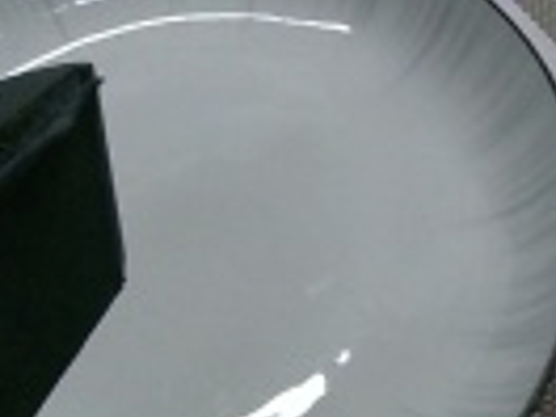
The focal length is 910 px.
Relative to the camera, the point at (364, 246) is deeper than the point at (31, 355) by 13.6 cm.
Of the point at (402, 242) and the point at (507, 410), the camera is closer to the point at (507, 410).
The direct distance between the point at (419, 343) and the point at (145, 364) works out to 5.8 cm.
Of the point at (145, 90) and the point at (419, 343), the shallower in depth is the point at (419, 343).
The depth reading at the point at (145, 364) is 21.1 cm.
